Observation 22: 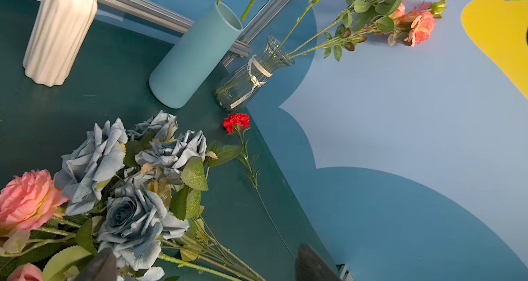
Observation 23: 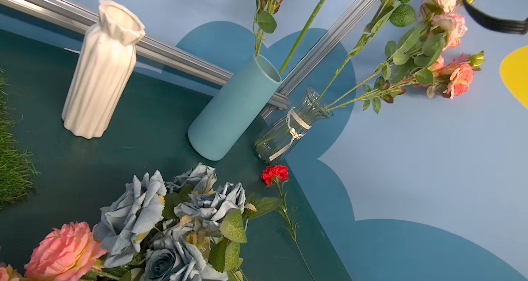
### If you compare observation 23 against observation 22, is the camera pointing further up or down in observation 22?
Down.

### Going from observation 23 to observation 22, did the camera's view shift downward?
Yes.

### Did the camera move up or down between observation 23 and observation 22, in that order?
Down.

